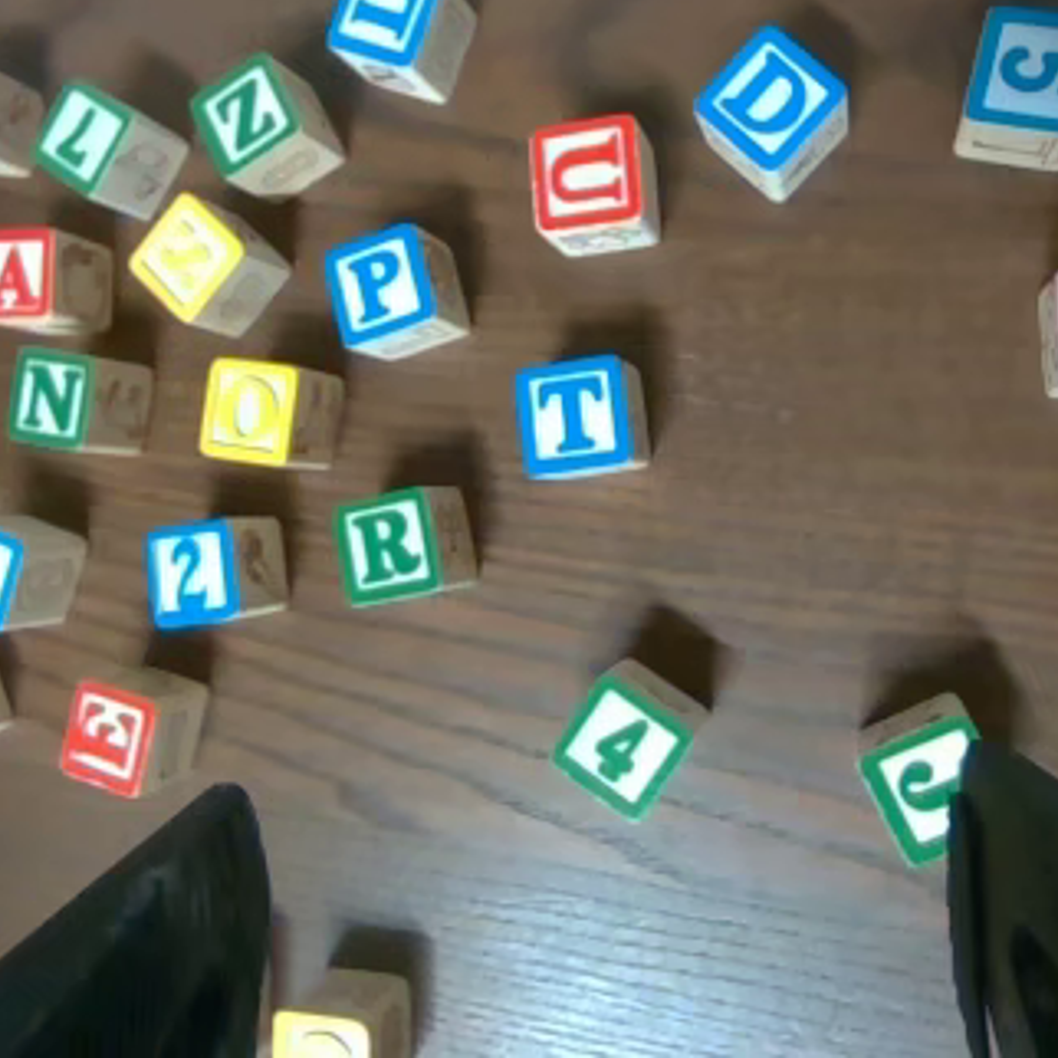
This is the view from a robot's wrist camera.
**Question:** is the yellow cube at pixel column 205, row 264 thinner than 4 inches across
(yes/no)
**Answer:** Yes.

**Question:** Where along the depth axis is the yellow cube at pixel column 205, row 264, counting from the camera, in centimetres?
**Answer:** Roughly 32.3 centimetres from the viewpoint.

